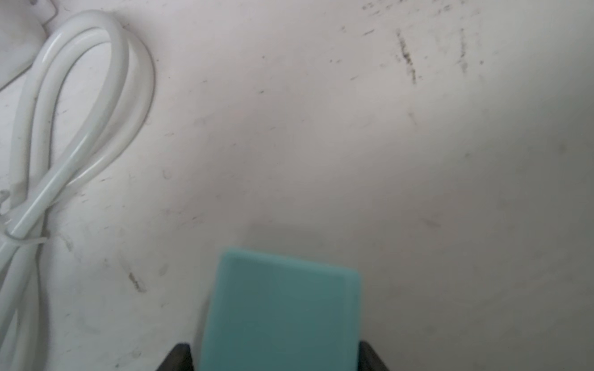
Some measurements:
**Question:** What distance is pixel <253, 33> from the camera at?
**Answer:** Estimated at 12.0 centimetres.

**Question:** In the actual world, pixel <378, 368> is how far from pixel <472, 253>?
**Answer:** Roughly 4.9 centimetres.

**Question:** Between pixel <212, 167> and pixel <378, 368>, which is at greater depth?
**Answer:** That would be pixel <212, 167>.

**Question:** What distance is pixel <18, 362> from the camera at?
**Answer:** Estimated at 9.5 centimetres.

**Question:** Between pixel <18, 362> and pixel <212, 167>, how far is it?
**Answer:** Close to 9.1 centimetres.

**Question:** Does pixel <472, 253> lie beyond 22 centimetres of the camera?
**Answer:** No.

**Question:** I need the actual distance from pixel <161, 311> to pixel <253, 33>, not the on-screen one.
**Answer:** They're about 10.4 centimetres apart.

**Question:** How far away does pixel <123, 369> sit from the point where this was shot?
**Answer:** I'd say 9.9 centimetres.

